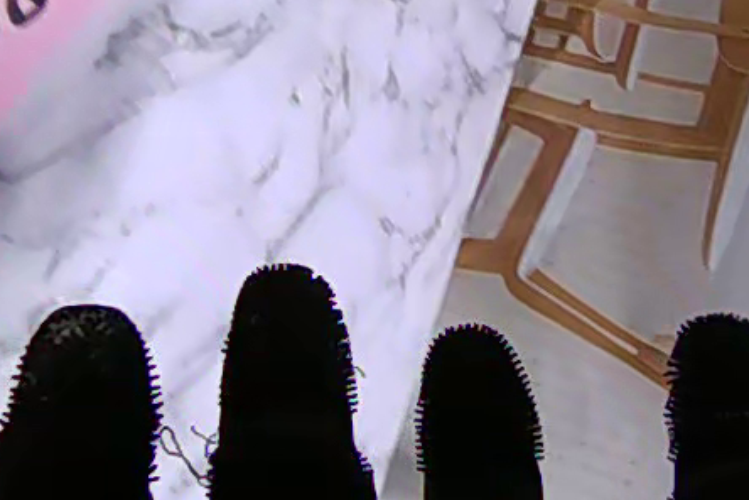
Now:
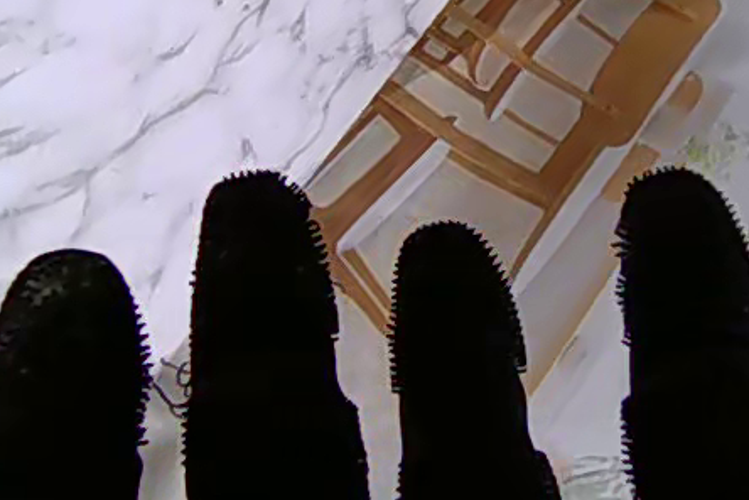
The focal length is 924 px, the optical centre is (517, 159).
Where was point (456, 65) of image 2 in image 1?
[572, 46]
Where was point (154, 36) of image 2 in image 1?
[239, 164]
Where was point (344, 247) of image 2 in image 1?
[526, 268]
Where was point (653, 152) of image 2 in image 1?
out of view
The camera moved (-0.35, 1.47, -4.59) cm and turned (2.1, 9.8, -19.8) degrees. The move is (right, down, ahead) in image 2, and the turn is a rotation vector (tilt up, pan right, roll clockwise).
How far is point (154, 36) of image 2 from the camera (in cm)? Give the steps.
Match in image 1: (239, 164)
Lens distortion: small
With the camera's turn undone = (239, 164) rotated by (-2.1, -9.8, 19.8) degrees = (69, 70)
Shift in x = 69 - 154 = -85 px
Pixels from centre = 69 - 517 = -448 px
Depth = (focal length * move right - pixels from centre * move ahead) / shift = (924 * (-0.35) - (-448) * (-4.59)) / (-85) = (-323.4 - 2056.32) / (-85) = -2379.72 / (-85) = 28.0 cm
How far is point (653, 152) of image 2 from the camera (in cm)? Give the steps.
Match in image 1: out of view, so can't triangulate
Estimated depth ≈ 76.7 cm
